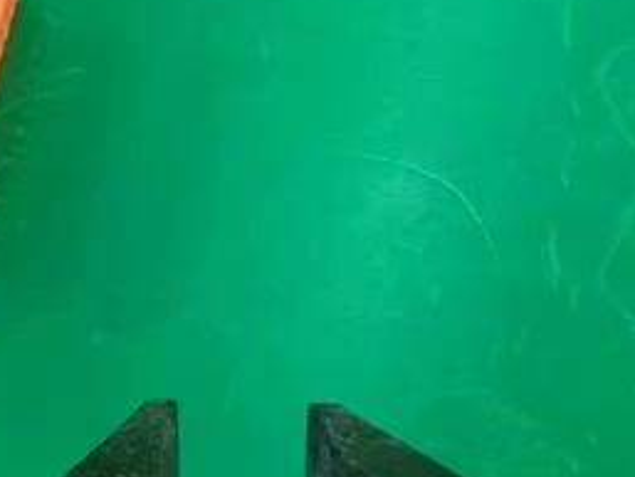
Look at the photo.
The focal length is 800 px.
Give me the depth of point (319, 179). 11.9 in
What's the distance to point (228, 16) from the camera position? 11.8 in
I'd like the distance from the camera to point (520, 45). 12.5 in
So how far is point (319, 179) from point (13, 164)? 4.4 in
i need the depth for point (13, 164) 11.1 in
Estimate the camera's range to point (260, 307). 11.6 in
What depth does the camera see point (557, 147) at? 12.5 in
